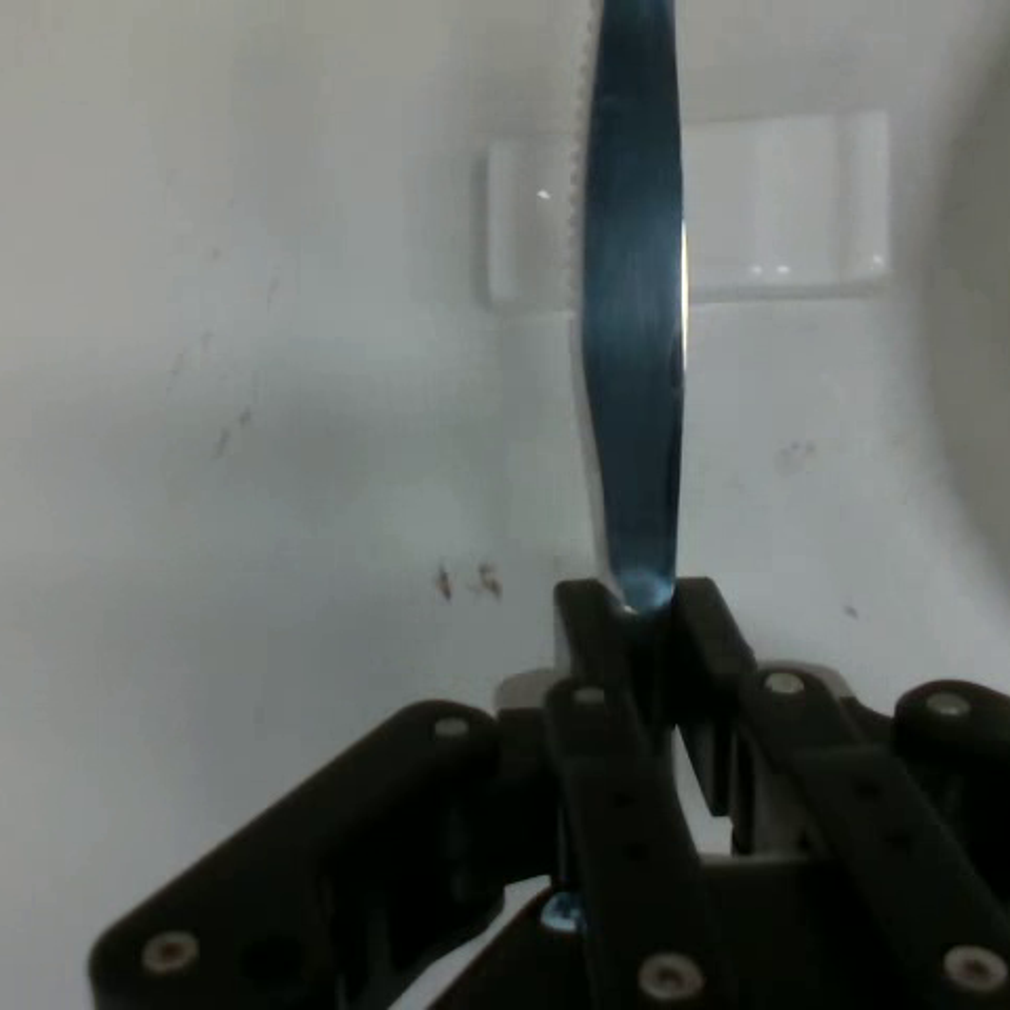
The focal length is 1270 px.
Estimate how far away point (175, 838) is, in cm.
27.6
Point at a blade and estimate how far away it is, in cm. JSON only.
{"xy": [634, 293], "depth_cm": 17.6}
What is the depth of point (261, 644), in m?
0.272
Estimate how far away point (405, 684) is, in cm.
26.5
